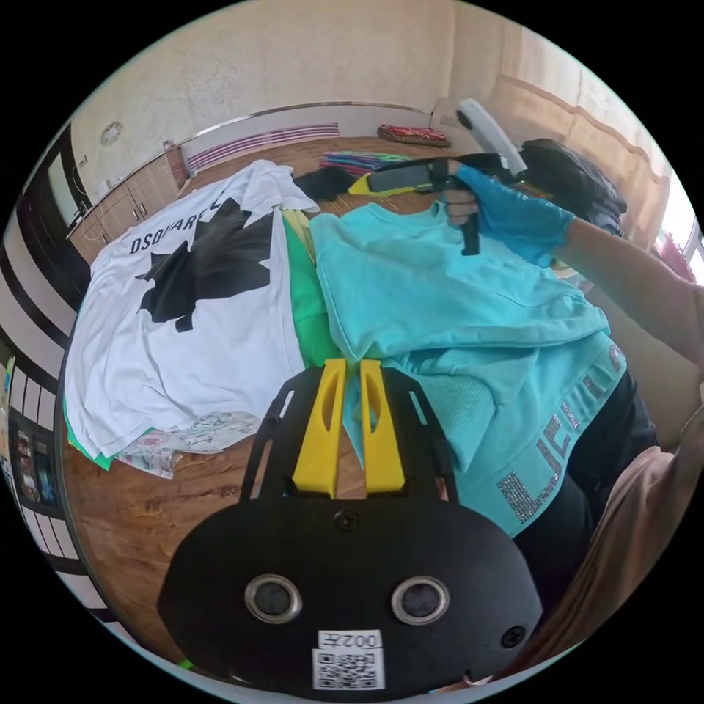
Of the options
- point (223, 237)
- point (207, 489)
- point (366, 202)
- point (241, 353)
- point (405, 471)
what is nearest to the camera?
point (405, 471)

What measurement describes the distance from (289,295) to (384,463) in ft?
0.637

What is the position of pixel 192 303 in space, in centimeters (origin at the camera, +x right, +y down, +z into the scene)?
(-19.5, -6.4, 19.9)

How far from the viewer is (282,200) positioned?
329mm

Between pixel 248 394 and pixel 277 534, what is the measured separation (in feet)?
0.671

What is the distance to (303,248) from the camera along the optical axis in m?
0.274

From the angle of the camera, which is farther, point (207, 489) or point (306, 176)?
point (207, 489)

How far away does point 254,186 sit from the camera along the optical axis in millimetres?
314

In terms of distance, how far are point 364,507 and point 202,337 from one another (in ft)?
0.763

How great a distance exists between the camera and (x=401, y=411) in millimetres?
86

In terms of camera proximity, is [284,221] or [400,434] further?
[284,221]

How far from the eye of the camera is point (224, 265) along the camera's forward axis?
224 mm

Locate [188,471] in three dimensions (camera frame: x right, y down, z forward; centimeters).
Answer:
(-73.4, 50.3, 65.2)

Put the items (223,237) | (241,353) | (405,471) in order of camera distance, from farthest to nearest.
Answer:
(223,237)
(241,353)
(405,471)

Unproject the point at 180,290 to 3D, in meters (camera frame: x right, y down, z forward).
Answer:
(-0.241, -0.093, 0.217)

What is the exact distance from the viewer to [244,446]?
0.724m

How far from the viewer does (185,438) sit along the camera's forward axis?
0.341 meters

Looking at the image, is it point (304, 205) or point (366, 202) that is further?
point (366, 202)

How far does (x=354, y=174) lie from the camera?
55.4 centimetres

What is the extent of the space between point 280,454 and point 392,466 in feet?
0.132

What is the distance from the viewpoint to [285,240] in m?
0.269

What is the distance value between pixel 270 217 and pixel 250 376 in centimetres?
27.1

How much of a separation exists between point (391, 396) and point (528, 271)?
1.526 ft
